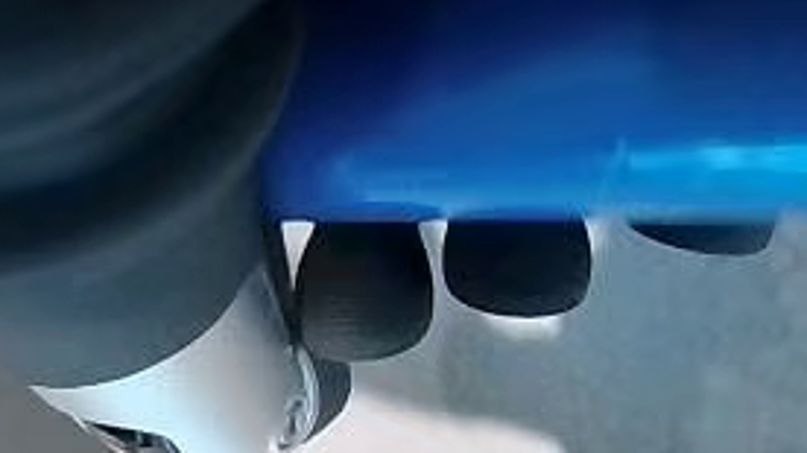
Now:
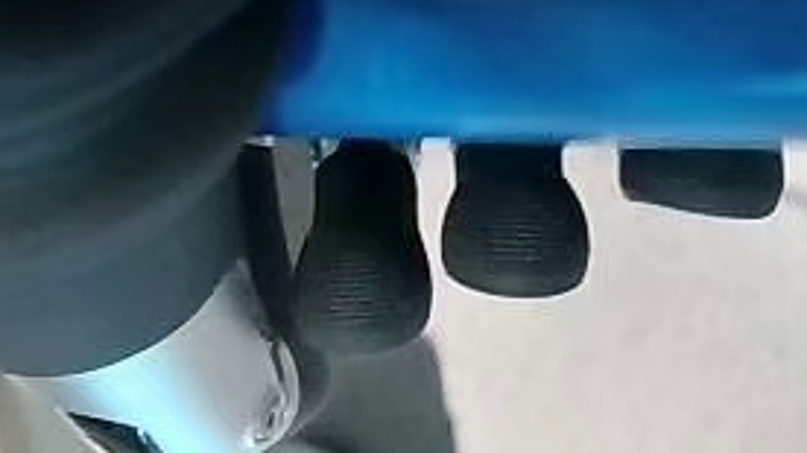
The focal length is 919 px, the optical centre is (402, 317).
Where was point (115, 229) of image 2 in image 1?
on the gripper
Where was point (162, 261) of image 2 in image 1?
on the gripper
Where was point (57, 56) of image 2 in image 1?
on the gripper
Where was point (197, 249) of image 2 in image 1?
on the gripper
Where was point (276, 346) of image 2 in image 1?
on the gripper
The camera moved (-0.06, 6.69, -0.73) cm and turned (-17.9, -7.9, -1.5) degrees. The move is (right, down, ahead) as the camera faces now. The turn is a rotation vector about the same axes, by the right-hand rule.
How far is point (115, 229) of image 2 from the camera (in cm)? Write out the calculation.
Match in image 1: it moves with the camera, so can't triangulate
Depth ≈ 7.3 cm
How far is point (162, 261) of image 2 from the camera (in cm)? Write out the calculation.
Match in image 1: it moves with the camera, so can't triangulate
Depth ≈ 8.4 cm
